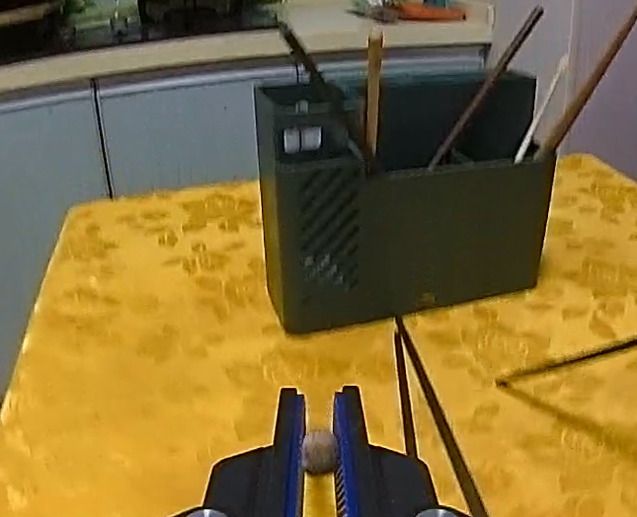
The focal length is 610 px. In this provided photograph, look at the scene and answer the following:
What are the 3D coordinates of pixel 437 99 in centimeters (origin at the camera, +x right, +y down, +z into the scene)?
(8.4, -11.2, 41.5)

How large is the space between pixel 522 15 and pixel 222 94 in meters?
0.560

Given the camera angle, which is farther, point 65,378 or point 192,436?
point 65,378

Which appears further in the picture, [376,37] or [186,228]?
[186,228]

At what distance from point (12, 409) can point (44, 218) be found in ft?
2.608

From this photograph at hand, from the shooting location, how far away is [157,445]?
0.334 meters

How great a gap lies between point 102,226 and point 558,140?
43.8 centimetres

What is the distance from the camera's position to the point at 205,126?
1068 mm

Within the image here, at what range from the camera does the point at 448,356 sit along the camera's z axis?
0.401 m

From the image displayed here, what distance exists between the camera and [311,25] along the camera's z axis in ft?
3.785

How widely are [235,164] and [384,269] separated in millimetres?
750

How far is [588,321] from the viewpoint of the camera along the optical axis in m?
0.430

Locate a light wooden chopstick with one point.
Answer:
(319, 451)

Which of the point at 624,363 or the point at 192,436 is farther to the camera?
the point at 624,363

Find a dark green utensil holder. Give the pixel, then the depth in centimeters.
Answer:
(399, 237), 40.9 centimeters

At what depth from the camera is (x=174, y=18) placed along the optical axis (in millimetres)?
1206

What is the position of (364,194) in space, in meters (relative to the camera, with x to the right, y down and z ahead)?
(0.030, -0.041, 0.387)

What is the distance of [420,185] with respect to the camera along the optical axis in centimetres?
39.4

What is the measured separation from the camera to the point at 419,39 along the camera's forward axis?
3.572ft

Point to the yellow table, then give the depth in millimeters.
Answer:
(153, 317), 449 millimeters
